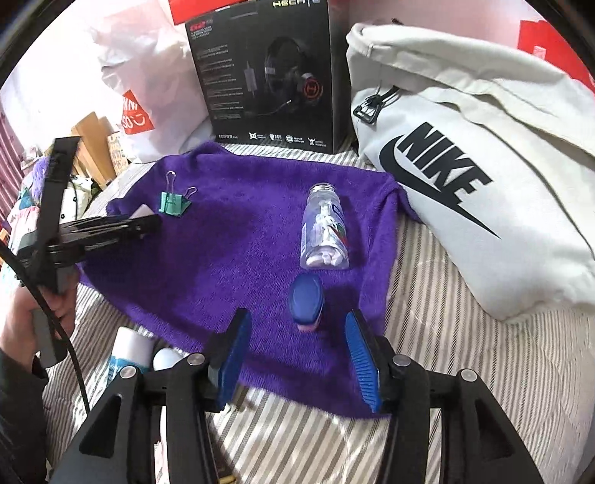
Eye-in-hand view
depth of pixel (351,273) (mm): 190
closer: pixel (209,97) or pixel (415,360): pixel (415,360)
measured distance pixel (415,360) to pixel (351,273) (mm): 89
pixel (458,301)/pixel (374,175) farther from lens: pixel (374,175)
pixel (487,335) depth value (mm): 142
